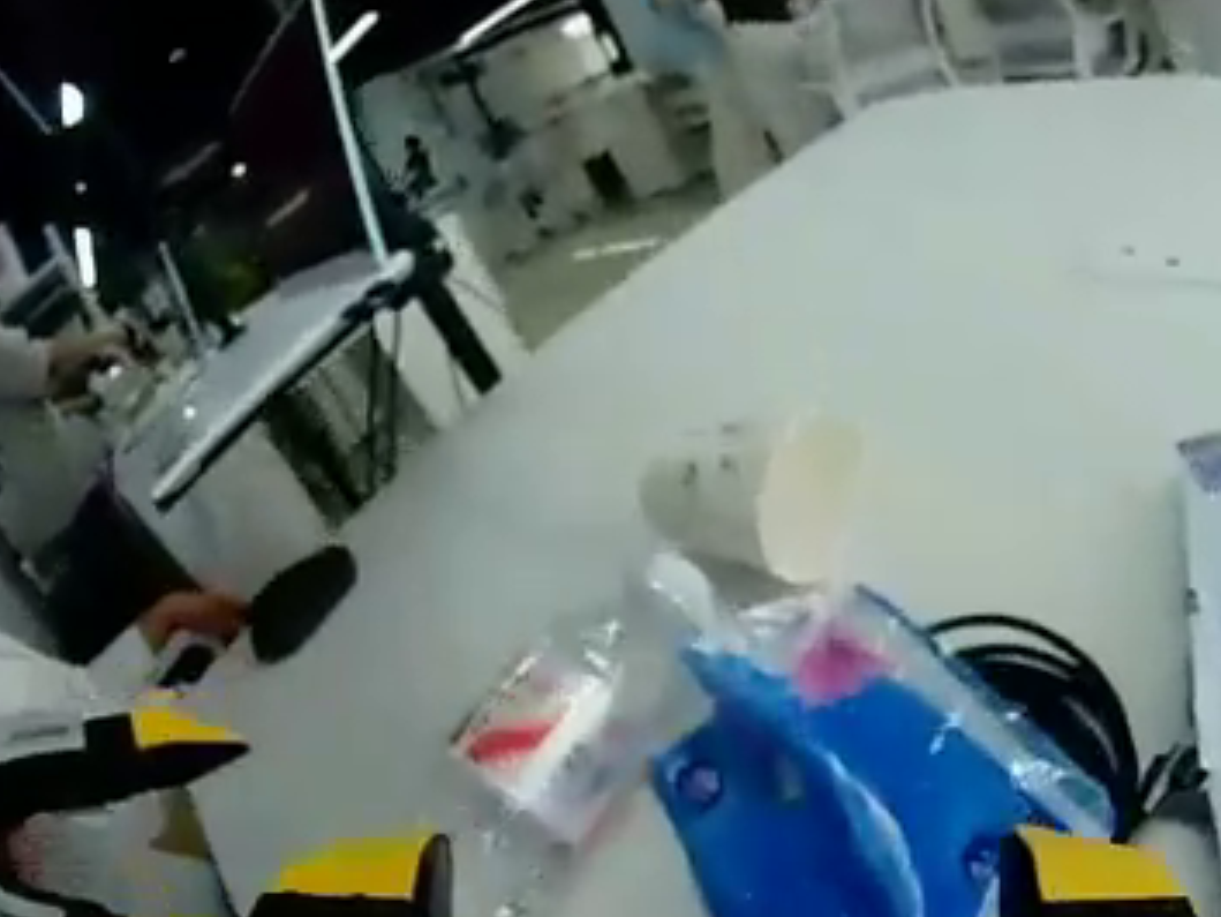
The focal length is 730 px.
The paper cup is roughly 2 in across.
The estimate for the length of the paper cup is 3 in.
